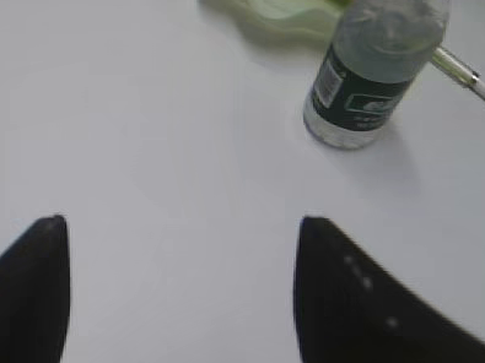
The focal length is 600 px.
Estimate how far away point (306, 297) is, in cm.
10.8
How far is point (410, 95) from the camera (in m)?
0.474
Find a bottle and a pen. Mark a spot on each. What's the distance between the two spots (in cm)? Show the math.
Bottle: at (389, 33), depth ≈ 35.3 cm
Pen: at (446, 61), depth ≈ 49.3 cm
Offset across the image ≈ 9.7 cm
Depth offset = 49.3 − 35.3 = 14.0 cm
Distance = √(offset across the image² + depth offset²) = √(9.7² + 14.0²) = 17.0 cm
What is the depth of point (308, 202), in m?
0.403
